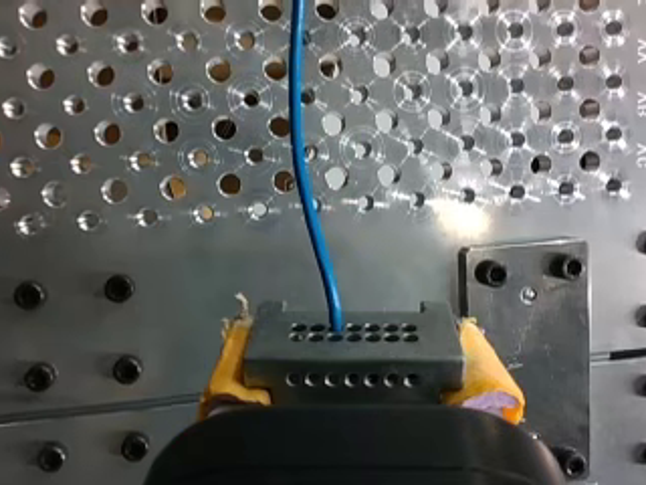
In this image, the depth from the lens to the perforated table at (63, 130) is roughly 217 mm.
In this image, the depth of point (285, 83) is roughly 223 mm.
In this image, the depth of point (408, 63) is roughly 226 mm.
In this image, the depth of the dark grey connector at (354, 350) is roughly 112 mm.
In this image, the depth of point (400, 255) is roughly 234 mm.
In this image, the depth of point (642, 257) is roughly 244 mm.
